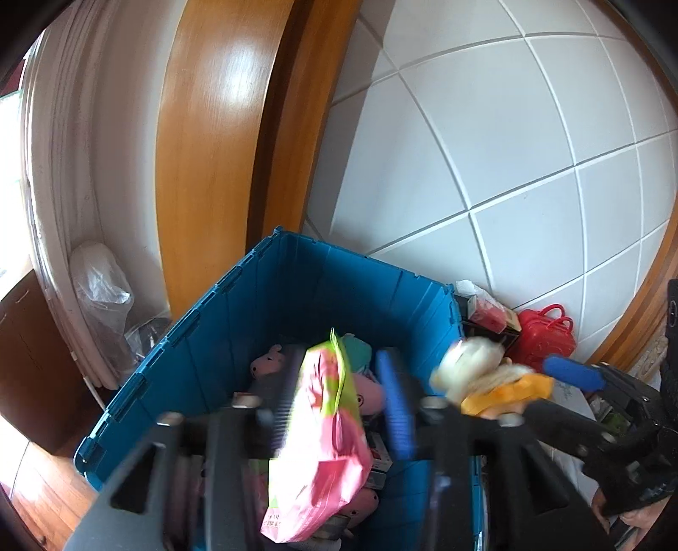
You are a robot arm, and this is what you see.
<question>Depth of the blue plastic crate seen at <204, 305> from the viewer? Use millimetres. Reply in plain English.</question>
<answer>Along the camera's viewing axis, the blue plastic crate seen at <204, 305> is 315 mm out.</answer>
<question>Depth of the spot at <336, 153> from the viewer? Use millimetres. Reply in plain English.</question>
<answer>Along the camera's viewing axis, the spot at <336, 153> is 614 mm out.</answer>
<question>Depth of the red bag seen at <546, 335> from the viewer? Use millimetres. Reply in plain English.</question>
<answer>Along the camera's viewing axis, the red bag seen at <546, 335> is 671 mm out.</answer>
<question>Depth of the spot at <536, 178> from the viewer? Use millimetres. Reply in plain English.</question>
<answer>Along the camera's viewing axis, the spot at <536, 178> is 545 mm out.</answer>
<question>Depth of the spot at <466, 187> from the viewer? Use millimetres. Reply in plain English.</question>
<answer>Along the camera's viewing axis, the spot at <466, 187> is 615 mm out.</answer>
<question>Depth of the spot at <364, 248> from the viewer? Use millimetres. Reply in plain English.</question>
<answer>Along the camera's viewing axis, the spot at <364, 248> is 766 mm out.</answer>
